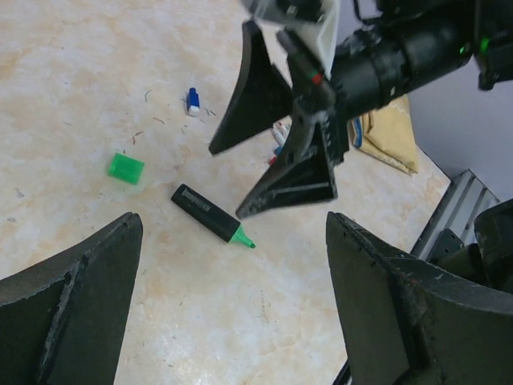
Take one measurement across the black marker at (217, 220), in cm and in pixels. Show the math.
Actual size ≈ 9.9 cm
Edge pixels: (176, 189), (253, 248)
Size in pixels = √((253 − 176)² + (248 − 189)²) = 97 px
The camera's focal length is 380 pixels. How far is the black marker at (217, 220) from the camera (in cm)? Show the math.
Distance from the camera = focal length × actual size ÷ size in pixels = 380 × 9.9 ÷ 97 = 38.8 cm
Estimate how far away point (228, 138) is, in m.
0.345
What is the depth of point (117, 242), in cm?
11.7
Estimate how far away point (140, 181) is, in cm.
38.6
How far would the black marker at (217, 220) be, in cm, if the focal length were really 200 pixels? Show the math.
Distance from the camera = focal length × actual size ÷ size in pixels = 200 × 9.9 ÷ 97 = 20.4 cm
